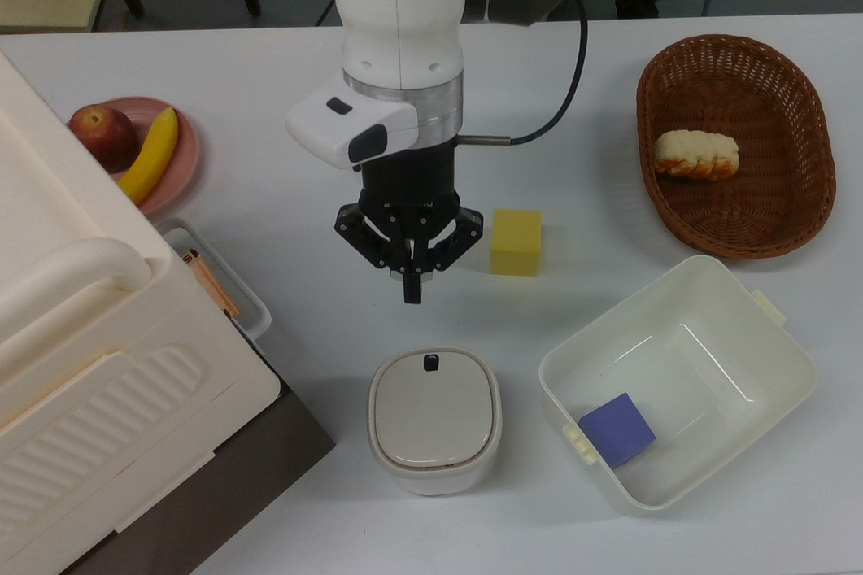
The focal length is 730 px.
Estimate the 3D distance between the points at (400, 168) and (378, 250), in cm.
11.0
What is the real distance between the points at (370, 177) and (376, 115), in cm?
7.6
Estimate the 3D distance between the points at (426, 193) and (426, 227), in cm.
4.4
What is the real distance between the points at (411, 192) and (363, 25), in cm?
13.2
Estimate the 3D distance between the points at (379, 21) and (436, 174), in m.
0.129
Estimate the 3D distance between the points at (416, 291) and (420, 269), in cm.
2.9
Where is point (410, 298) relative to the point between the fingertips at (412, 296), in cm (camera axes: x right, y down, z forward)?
-0.1, 0.1, -0.7
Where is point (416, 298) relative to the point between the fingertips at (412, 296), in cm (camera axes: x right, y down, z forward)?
0.5, 0.1, -1.3
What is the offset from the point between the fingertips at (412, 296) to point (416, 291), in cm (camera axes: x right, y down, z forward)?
0.6, -0.5, -1.9
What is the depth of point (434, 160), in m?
0.550
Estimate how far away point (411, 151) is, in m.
0.550
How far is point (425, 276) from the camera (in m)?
0.656
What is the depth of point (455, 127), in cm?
54.1
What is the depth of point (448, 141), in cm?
56.4
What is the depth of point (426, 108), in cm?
51.0
